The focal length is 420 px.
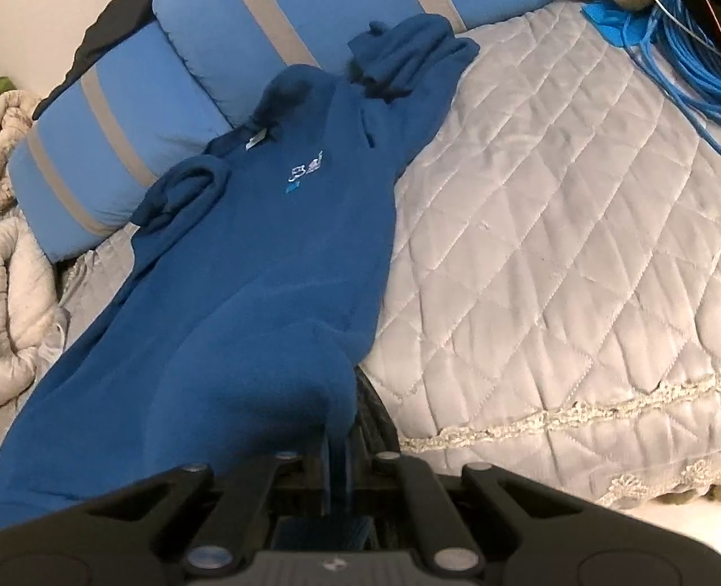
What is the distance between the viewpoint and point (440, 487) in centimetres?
7.8

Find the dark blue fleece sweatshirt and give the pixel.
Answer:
(266, 269)

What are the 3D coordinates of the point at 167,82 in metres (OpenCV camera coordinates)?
(-0.323, -0.375, 0.609)

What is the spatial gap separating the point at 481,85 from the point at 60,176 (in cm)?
81.0

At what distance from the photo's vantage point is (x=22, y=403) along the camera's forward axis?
69.4cm

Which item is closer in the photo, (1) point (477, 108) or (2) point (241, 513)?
(2) point (241, 513)

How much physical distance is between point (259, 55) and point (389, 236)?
1.405 feet

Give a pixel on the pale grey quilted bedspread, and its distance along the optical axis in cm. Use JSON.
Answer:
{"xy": [559, 236], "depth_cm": 26.8}

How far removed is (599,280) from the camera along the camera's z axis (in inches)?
9.32

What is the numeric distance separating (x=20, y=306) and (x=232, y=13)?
74.9 centimetres

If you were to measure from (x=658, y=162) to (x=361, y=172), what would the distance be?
25.9 centimetres

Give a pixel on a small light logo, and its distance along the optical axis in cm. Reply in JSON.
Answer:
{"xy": [306, 171], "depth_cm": 49.4}

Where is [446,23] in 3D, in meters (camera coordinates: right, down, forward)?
(0.110, -0.334, 0.434)

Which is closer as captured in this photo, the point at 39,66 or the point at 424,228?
the point at 424,228

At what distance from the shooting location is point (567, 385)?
0.23 m

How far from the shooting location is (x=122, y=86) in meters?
0.60

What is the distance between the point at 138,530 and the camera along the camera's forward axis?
2.13 inches

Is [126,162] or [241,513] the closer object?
[241,513]

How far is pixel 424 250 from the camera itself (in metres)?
0.32

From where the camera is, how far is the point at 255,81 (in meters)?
0.59
